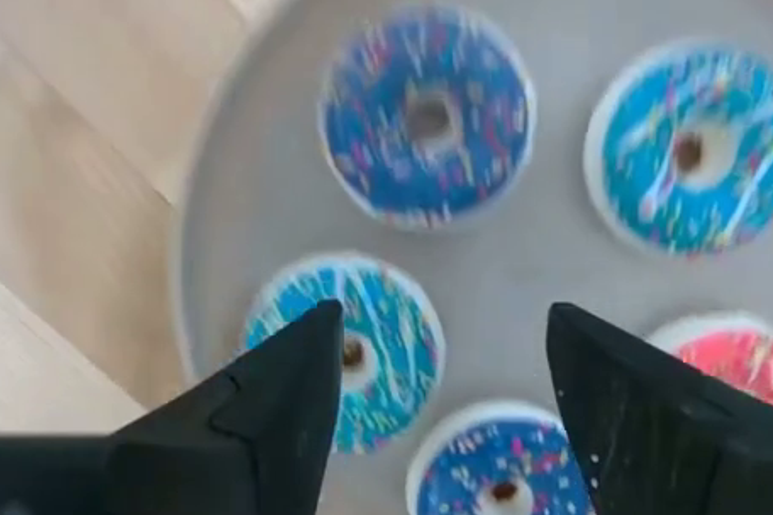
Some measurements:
### Which gripper-frame move puts the fingers right at the round grey dish @ <256, 129>?
[A] right: 1.8 inches, down: 1.4 inches, forward: 1.6 inches [B] right: 1.8 inches, up: 1.4 inches, forward: 1.6 inches [C] left: 1.8 inches, up: 1.4 inches, forward: 1.6 inches [D] left: 1.8 inches, down: 1.4 inches, forward: 1.6 inches
C

